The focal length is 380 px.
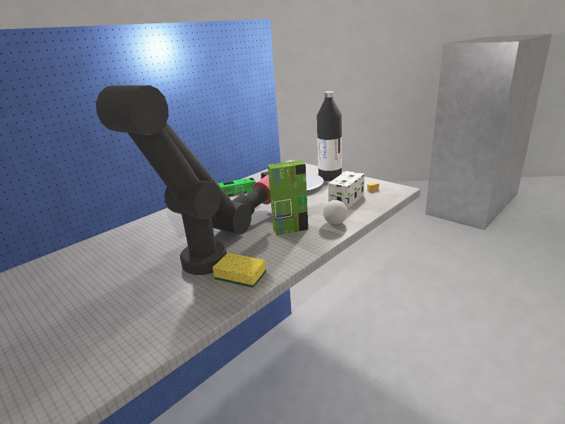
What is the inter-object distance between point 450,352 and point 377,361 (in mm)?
355

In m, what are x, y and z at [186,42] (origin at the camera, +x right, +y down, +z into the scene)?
(-0.320, -0.561, 1.247)

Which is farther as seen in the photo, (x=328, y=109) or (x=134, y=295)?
(x=328, y=109)

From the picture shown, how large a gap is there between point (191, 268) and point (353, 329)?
1312 millimetres

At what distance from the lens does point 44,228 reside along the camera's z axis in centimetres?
108.0

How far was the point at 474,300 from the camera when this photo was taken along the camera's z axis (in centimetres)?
209.7

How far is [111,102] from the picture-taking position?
2.149 ft

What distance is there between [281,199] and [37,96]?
27.37 inches

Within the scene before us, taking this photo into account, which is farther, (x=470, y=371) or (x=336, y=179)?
(x=470, y=371)

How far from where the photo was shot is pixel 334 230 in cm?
105.0

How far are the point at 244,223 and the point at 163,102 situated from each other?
0.432 meters

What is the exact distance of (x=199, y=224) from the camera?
2.821ft

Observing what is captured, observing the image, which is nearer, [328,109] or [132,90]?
[132,90]

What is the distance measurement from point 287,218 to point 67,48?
2.453 feet

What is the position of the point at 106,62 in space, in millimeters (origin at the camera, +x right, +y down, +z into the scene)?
(-508, -432, 1088)

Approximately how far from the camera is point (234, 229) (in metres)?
1.003

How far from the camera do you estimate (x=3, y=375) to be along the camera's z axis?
0.655 metres

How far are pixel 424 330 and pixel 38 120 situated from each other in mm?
1859

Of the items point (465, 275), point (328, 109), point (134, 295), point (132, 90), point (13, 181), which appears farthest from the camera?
point (465, 275)

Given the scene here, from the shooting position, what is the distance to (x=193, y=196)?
2.653 feet

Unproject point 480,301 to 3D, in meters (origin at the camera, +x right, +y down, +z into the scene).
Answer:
(1.100, 0.496, 2.088)

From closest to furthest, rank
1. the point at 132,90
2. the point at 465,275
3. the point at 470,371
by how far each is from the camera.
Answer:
the point at 132,90
the point at 470,371
the point at 465,275

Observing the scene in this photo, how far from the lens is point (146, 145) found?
712 millimetres
